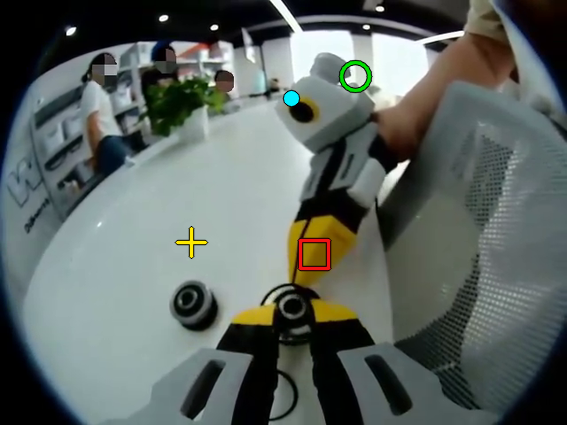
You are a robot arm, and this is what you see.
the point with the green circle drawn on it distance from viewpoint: 3534 mm.
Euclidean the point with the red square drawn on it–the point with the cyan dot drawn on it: 125 mm.
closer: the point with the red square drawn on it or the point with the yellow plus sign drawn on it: The point with the red square drawn on it.
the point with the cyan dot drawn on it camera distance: 135 mm.
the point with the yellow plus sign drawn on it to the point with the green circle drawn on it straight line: 5195 mm.
